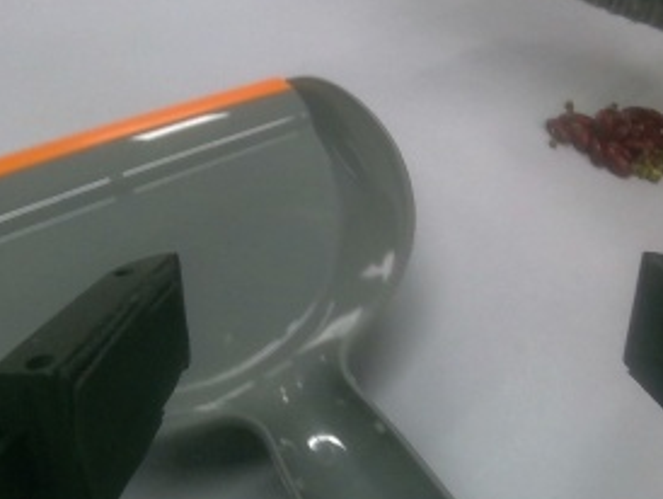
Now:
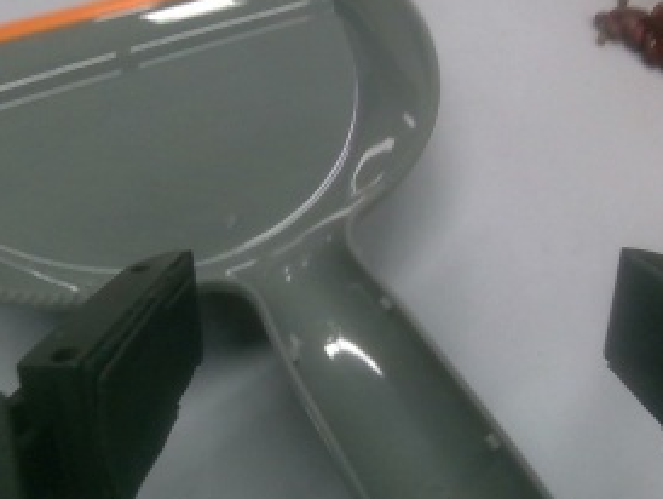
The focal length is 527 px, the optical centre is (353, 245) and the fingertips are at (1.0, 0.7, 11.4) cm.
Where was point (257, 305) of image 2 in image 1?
[257, 427]
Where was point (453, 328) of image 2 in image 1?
[439, 435]
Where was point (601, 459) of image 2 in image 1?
out of view
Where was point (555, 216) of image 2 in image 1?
[527, 314]
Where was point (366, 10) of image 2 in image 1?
[340, 126]
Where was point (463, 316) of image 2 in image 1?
[448, 422]
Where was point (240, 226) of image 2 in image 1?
[237, 344]
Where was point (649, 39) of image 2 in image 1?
[595, 143]
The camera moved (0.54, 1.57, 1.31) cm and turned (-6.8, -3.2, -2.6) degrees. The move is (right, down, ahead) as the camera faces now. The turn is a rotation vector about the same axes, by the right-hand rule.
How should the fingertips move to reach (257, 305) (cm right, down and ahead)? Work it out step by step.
Same point in image 1: (257, 427)
Lens distortion: small
With the camera's turn undone = (257, 427) rotated by (6.8, 3.2, 2.6) degrees = (283, 355)
Parallax in y = 355 − 305 = 50 px
Pixels from centre = 355 − 245 = 110 px
Depth = (focal length × move down − pixels from centre × move ahead) / parallax = (527 × 1.57 − 110 × 1.31) / 50 = (827.39 − 144.1) / 50 = 683.29 / 50 = 13.7 cm
Right of the camera = (x − centre x) × depth / focal length = (257 − 353) × 13.7 / 527 = -2.5 cm
Down from the camera = (y − centre y) × depth / focal length = (305 − 245) × 13.7 / 527 = 1.6 cm
From the fingertips = (right, down, depth) − fingertips = (-2.5, 1.6, 13.7) − (1.0, 0.7, 11.4) = (-3.5, 0.9, 2.3) cm
Would the fingertips close on that exact spot? no
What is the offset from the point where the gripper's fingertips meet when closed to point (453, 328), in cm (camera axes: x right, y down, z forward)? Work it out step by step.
Same point in image 1: (439, 435)
Lens distortion: small
With the camera's turn undone = (439, 435) rotated by (6.8, 3.2, 2.6) degrees = (459, 373)
Parallax in y = 373 − 328 = 45 px
Pixels from centre = 373 − 245 = 128 px
Depth = (focal length × move down − pixels from centre × move ahead) / parallax = (527 × 1.57 − 128 × 1.31) / 45 = (827.39 − 167.68) / 45 = 659.71 / 45 = 14.7 cm
Right of the camera = (x − centre x) × depth / focal length = (453 − 353) × 14.7 / 527 = 2.8 cm
Down from the camera = (y − centre y) × depth / focal length = (328 − 245) × 14.7 / 527 = 2.3 cm
From the fingertips = (right, down, depth) − fingertips = (2.8, 2.3, 14.7) − (1.0, 0.7, 11.4) = (1.8, 1.6, 3.3) cm
Would the fingertips close on that exact spot? no
